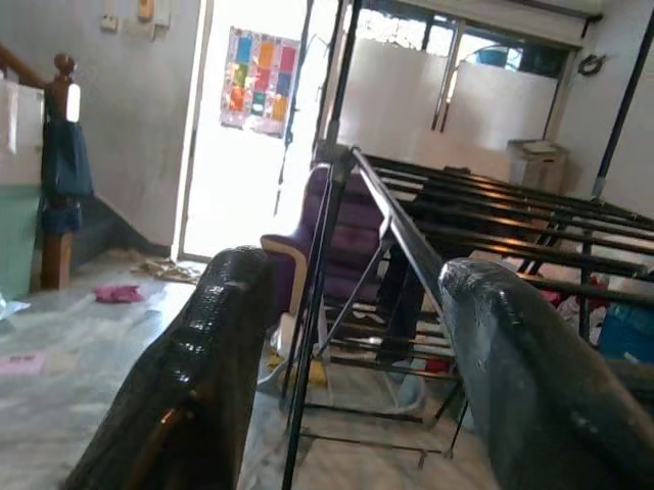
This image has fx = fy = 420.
estimated depth of the spot at (195, 303)	8 centimetres
the spot at (324, 159) observed depth	96 centimetres
less depth (the spot at (209, 332) vs the spot at (37, 458))	the spot at (209, 332)
Distance (the spot at (37, 458), the spot at (195, 303))	128 centimetres
the spot at (10, 409) camera depth	115 centimetres
the spot at (299, 389) vs the spot at (249, 411) farther	the spot at (299, 389)
the spot at (249, 411) → the spot at (10, 409) length	144 centimetres
